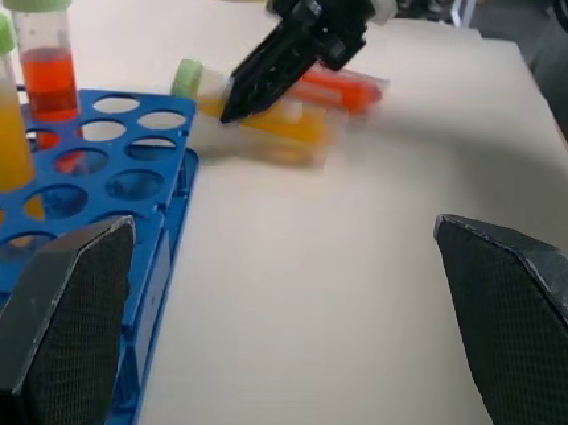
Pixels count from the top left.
sensor-to-spot at (300, 300) distance = 254 mm
farthest of the spot at (278, 185) and the spot at (152, 382) = The spot at (278, 185)
depth separation the spot at (163, 424) to the spot at (209, 255) = 78 mm
the spot at (79, 234) depth from viewpoint = 87 mm
the spot at (513, 269) depth value = 79 mm
